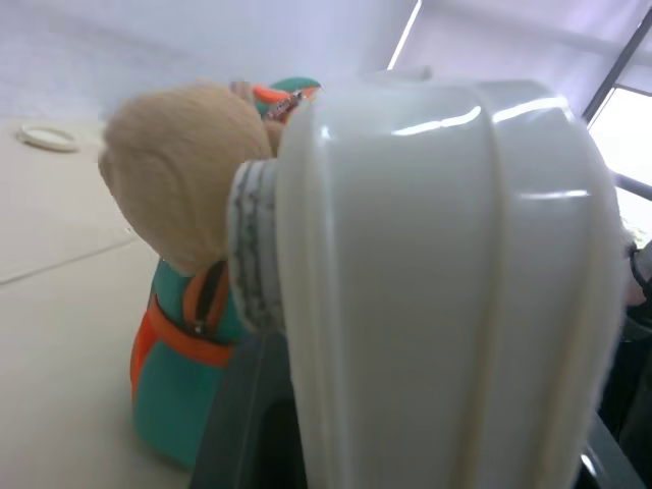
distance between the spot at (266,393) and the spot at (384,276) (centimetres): 3
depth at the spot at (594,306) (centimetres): 5
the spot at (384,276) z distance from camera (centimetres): 5
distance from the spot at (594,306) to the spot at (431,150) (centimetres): 3
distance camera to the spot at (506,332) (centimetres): 5
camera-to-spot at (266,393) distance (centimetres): 6
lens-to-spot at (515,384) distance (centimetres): 5
